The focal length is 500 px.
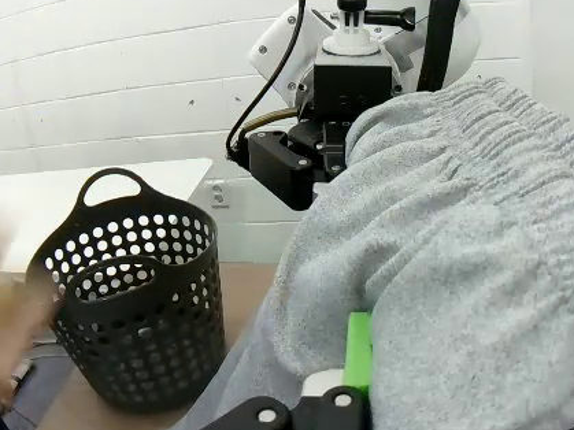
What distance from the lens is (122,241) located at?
67.3 cm

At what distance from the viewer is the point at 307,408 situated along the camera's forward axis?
0.100 m

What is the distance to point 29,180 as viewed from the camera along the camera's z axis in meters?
1.401

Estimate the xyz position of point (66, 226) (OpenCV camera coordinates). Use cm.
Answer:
(-29.2, 1.8, 61.4)

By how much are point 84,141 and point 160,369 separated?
1.635 meters

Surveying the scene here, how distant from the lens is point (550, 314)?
0.082 metres

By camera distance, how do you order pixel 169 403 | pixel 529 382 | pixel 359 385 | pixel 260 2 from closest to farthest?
pixel 529 382 < pixel 359 385 < pixel 169 403 < pixel 260 2

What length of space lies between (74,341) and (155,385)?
4.22 inches

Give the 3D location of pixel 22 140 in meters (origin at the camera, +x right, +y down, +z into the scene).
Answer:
(-1.167, -0.314, 1.957)

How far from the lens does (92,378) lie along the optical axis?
538 mm

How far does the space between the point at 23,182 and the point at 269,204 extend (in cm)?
96.1

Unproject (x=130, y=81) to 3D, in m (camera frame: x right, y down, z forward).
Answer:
(-0.606, -0.510, 1.804)

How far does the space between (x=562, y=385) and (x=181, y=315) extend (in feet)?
1.569

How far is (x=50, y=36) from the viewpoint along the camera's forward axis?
1.756m

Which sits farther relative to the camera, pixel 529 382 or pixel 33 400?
pixel 33 400

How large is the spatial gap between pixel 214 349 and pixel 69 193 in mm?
857

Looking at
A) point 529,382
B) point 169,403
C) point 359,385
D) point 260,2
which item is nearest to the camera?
point 529,382

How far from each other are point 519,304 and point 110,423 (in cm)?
59.7

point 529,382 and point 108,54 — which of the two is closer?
point 529,382

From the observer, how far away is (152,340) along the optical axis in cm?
50.1

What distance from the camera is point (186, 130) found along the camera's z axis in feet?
6.095

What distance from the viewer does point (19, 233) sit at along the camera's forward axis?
1.079 meters

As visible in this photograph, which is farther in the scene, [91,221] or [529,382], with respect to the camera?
[91,221]
